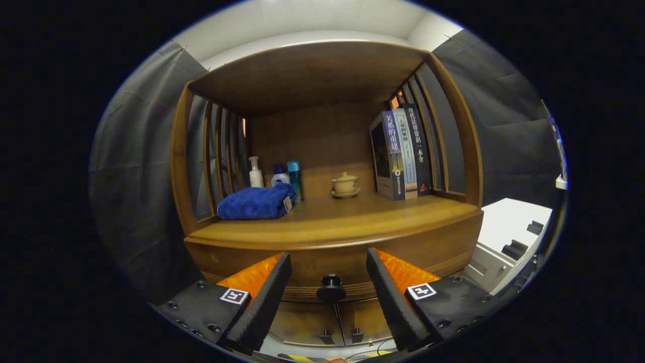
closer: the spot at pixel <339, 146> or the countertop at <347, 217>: countertop at <347, 217>
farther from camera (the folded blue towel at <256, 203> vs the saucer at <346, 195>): saucer
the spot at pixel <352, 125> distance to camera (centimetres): 54.8
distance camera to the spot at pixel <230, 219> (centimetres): 34.6
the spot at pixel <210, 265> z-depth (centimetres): 21.7
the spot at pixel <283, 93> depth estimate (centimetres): 40.4
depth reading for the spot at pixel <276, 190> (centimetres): 40.8
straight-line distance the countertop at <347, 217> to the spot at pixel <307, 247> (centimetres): 12.4
